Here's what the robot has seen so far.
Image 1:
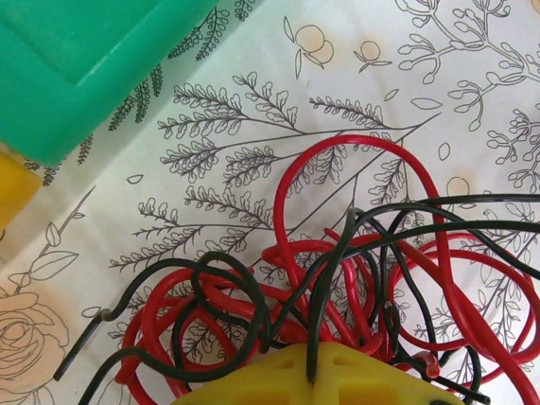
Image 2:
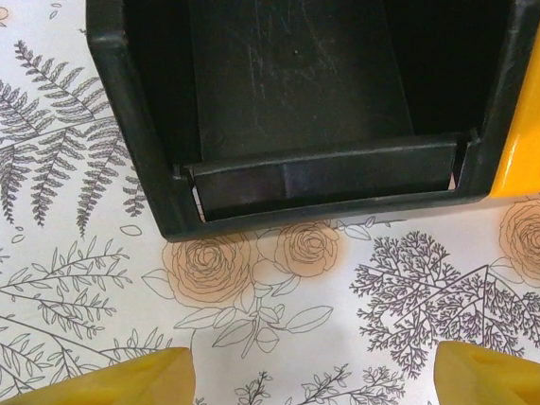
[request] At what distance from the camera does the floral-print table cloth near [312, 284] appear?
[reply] 0.155 metres.
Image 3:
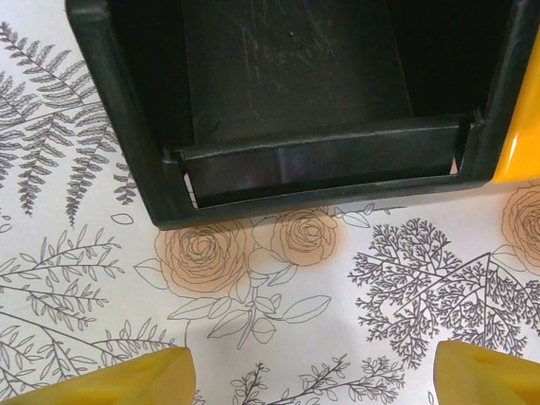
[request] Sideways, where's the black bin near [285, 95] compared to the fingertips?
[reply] Left: 0.011 metres.
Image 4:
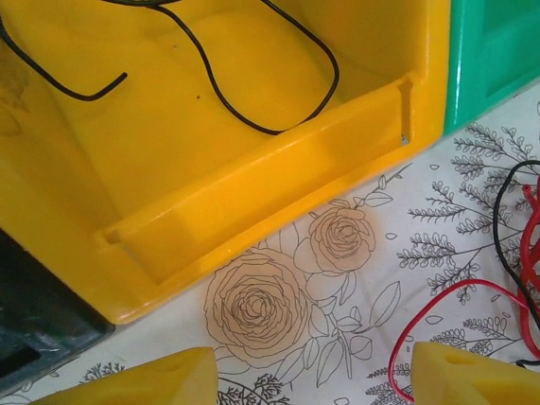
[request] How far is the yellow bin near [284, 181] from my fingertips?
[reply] 0.050 metres.
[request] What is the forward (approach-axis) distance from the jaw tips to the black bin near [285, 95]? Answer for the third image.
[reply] 0.104 metres.
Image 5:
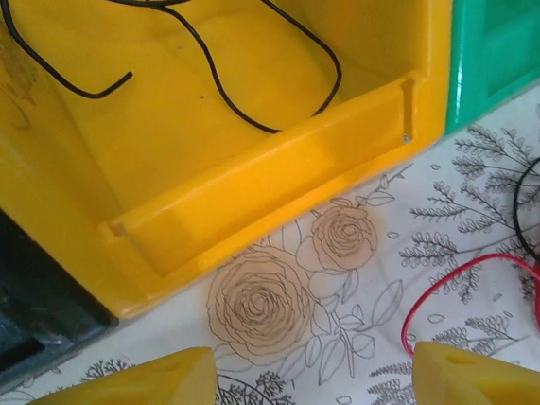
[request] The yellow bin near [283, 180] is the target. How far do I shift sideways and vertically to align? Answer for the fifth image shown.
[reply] Left: 0.009 metres, up: 0.037 metres.
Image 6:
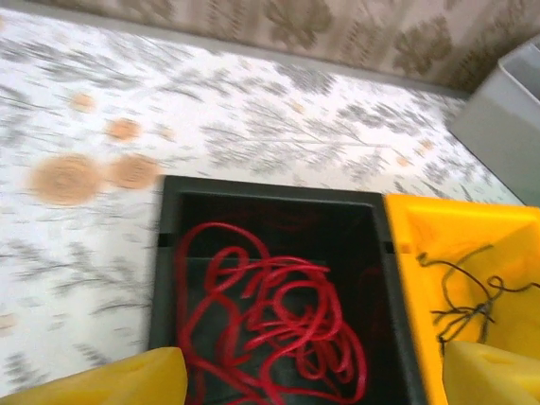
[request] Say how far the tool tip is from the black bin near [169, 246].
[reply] 0.093 metres.
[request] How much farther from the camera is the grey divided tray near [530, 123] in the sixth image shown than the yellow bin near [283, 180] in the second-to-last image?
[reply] 0.211 metres.
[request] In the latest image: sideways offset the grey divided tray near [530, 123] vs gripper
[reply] Right: 0.193 metres.
